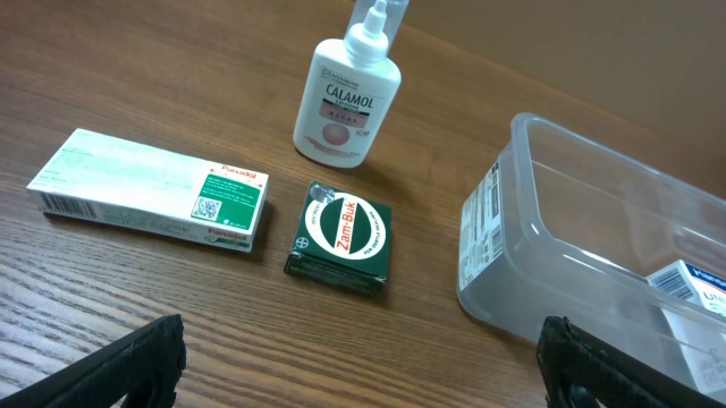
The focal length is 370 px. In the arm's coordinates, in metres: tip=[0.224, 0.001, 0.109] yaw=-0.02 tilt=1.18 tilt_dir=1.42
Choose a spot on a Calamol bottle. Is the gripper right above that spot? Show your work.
Calamol bottle: at (354, 77)
Going straight down, the gripper lands: below the picture
Offset right in the picture ~ 0.005 m
Offset up in the picture ~ 0.186 m
Picture right, in the arm's axes = (cos(yaw), sin(yaw)) = (cos(-0.02), sin(-0.02)) = (1.000, -0.020)
Picture up, in the arm's axes = (-sin(yaw), cos(yaw)) = (0.020, 1.000)
Move = offset right * picture right + offset up * picture up = 0.005 * (1.000, -0.020) + 0.186 * (0.020, 1.000) = (0.009, 0.186) m
Goal = tip + move = (0.224, 0.001) + (0.009, 0.186) = (0.233, 0.187) m
Distance to move = sqrt(0.009**2 + 0.186**2) = 0.186 m
Lined up (within 0.02 m)? 0.186 >= 0.02, so no
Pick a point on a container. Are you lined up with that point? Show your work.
Container: at (588, 219)
Going straight down, the gripper lands: below the picture
Offset right in the picture ~ 0.234 m
Offset up in the picture ~ 0.162 m
Picture right, in the arm's axes = (cos(yaw), sin(yaw)) = (cos(-0.02), sin(-0.02)) = (1.000, -0.020)
Picture up, in the arm's axes = (-sin(yaw), cos(yaw)) = (0.020, 1.000)
Move = offset right * picture right + offset up * picture up = 0.234 * (1.000, -0.020) + 0.162 * (0.020, 1.000) = (0.237, 0.157) m
Goal = tip + move = (0.224, 0.001) + (0.237, 0.157) = (0.461, 0.158) m
Distance to move = sqrt(0.237**2 + 0.157**2) = 0.284 m
Lined up (within 0.02 m)? 0.284 >= 0.02, so no
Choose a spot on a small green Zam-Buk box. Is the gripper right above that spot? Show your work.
Small green Zam-Buk box: at (342, 244)
Going straight down, the gripper lands: below the picture
Offset right in the picture ~ 0.019 m
Offset up in the picture ~ 0.095 m
Picture right, in the arm's axes = (cos(yaw), sin(yaw)) = (cos(-0.02), sin(-0.02)) = (1.000, -0.020)
Picture up, in the arm's axes = (-sin(yaw), cos(yaw)) = (0.020, 1.000)
Move = offset right * picture right + offset up * picture up = 0.019 * (1.000, -0.020) + 0.095 * (0.020, 1.000) = (0.021, 0.095) m
Goal = tip + move = (0.224, 0.001) + (0.021, 0.095) = (0.245, 0.096) m
Distance to move = sqrt(0.021**2 + 0.095**2) = 0.097 m
Lined up (within 0.02 m)? 0.097 >= 0.02, so no
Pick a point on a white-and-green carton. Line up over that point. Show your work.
White-and-green carton: at (115, 181)
Going straight down, the gripper lands: below the picture
Offset right in the picture ~ -0.116 m
Offset up in the picture ~ 0.108 m
Picture right, in the arm's axes = (cos(yaw), sin(yaw)) = (cos(-0.02), sin(-0.02)) = (1.000, -0.020)
Picture up, in the arm's axes = (-sin(yaw), cos(yaw)) = (0.020, 1.000)
Move = offset right * picture right + offset up * picture up = -0.116 * (1.000, -0.020) + 0.108 * (0.020, 1.000) = (-0.114, 0.110) m
Goal = tip + move = (0.224, 0.001) + (-0.114, 0.110) = (0.110, 0.111) m
Distance to move = sqrt((-0.114)**2 + 0.110**2) = 0.158 m
Lined up to begin with (within 0.02 m)? 0.158 >= 0.02, so no
